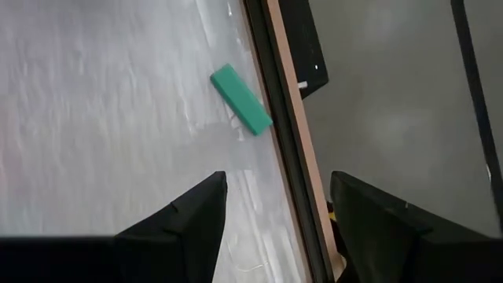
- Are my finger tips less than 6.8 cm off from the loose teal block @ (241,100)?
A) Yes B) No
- B
